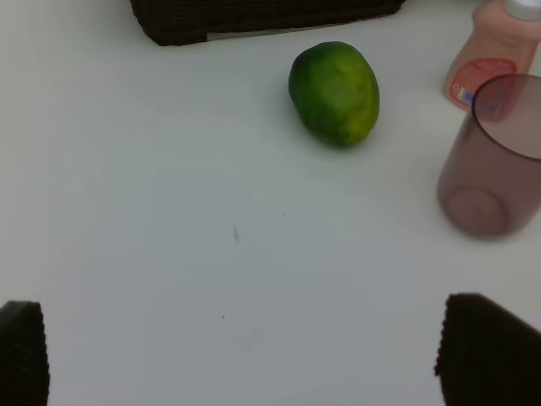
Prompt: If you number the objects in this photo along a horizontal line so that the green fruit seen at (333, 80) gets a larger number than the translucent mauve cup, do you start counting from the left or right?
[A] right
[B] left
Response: [A]

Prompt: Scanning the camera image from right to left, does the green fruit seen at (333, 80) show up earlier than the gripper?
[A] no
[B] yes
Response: [B]

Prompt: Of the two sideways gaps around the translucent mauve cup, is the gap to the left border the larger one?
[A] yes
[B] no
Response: [A]

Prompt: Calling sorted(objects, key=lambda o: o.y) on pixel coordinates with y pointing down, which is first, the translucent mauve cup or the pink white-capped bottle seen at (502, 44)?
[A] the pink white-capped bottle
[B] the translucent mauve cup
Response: [A]

